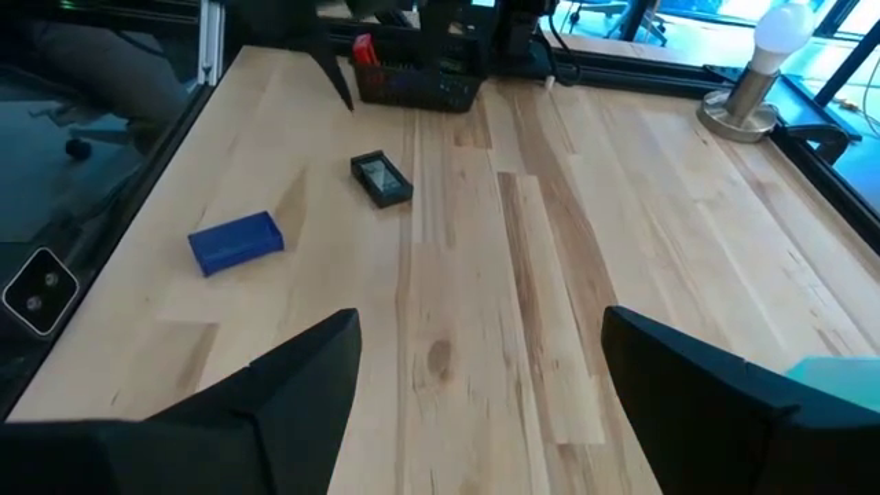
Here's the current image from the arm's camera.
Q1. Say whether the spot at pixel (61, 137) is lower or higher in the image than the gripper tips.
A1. Higher.

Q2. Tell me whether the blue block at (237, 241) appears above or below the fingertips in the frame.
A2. Above.

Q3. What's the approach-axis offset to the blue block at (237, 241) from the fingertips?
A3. 22.5 centimetres.

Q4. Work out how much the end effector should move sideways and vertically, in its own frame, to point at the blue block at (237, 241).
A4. Left: 17.4 centimetres, then down: 6.0 centimetres.

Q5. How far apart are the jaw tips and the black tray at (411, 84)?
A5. 44.7 centimetres.

